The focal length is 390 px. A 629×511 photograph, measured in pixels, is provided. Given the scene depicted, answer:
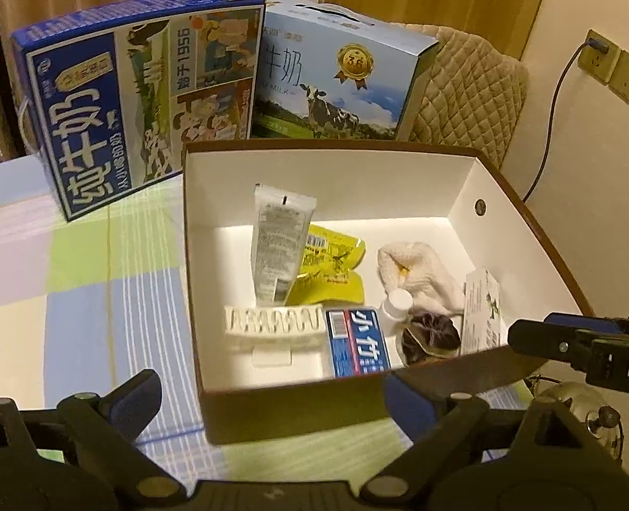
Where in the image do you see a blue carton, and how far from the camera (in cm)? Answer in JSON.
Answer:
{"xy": [357, 349], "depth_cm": 32.9}

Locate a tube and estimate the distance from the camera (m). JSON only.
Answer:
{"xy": [281, 244], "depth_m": 0.299}

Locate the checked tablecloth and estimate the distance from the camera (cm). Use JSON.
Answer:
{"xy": [21, 283], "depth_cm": 33.6}

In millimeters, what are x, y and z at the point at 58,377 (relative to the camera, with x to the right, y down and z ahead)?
(-229, 108, 285)

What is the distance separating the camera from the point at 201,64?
1.312 ft

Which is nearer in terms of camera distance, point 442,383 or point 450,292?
point 442,383

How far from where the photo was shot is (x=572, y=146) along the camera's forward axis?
26.78 inches

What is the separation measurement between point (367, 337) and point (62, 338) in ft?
0.943

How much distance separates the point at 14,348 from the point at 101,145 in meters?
0.236

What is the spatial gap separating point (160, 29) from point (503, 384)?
0.508m

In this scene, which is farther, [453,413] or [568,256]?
[568,256]

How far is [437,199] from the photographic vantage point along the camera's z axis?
1.615ft

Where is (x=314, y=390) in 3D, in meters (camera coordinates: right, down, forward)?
(0.001, 0.078, 0.218)

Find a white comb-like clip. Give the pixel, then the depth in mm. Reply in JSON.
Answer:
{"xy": [273, 325], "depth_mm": 316}

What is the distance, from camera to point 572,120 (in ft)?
2.172

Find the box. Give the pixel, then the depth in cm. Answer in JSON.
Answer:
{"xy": [283, 409], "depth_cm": 23.5}

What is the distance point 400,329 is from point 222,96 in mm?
346

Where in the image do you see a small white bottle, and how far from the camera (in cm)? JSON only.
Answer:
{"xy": [397, 307], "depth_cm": 35.1}

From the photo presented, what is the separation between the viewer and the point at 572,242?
73.0 cm

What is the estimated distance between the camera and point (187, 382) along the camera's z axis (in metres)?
0.314

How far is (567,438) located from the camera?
0.234 ft

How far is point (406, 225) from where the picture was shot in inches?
19.66

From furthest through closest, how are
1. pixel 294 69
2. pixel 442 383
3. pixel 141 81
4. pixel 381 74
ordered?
pixel 294 69 → pixel 381 74 → pixel 141 81 → pixel 442 383
